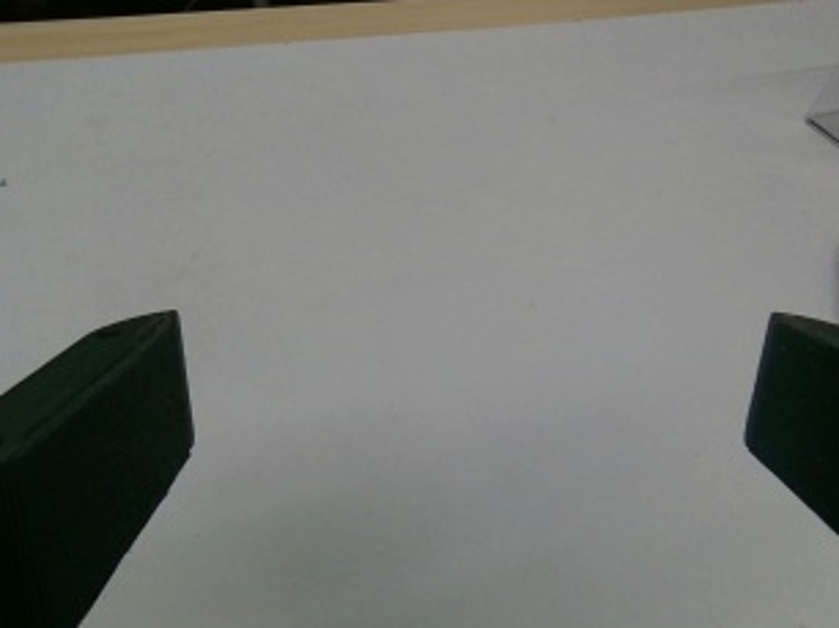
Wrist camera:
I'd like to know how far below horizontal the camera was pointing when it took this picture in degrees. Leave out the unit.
49
